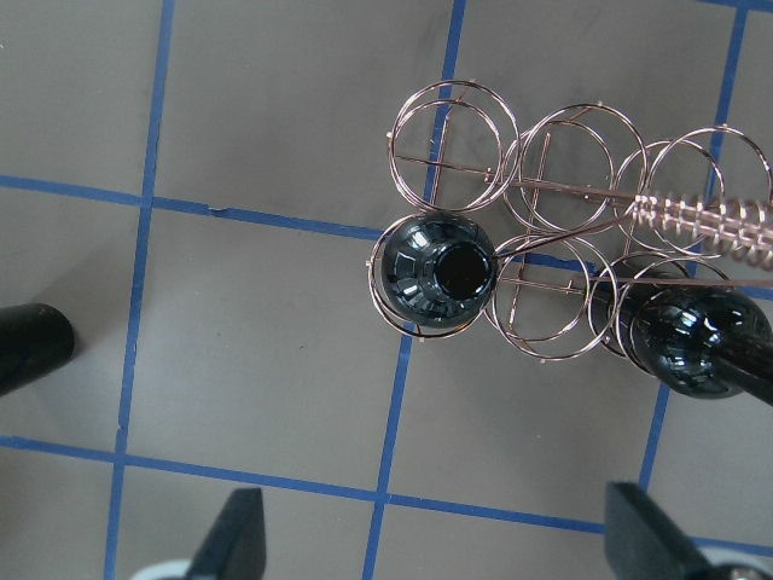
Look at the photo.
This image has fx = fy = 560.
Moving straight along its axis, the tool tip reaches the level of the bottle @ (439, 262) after 8.6cm.
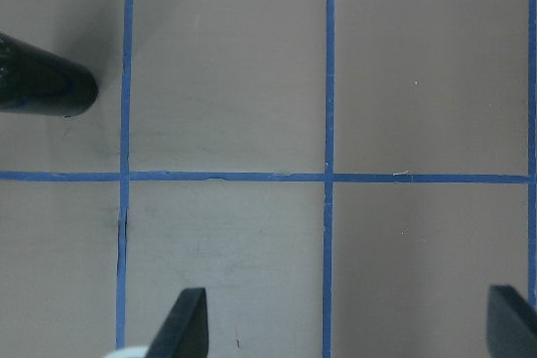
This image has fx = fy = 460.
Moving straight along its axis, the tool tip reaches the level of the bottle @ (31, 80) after 27.0cm.
